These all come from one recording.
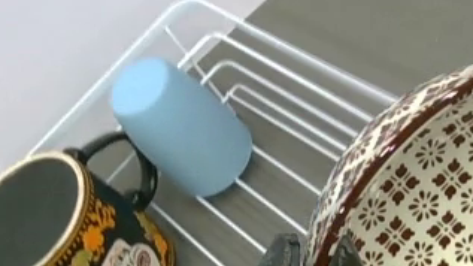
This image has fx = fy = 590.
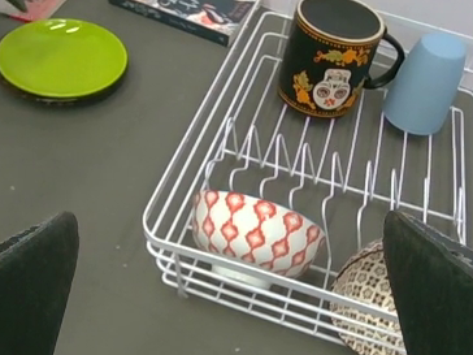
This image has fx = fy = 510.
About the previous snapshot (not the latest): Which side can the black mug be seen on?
Left.

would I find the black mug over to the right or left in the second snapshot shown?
Right.

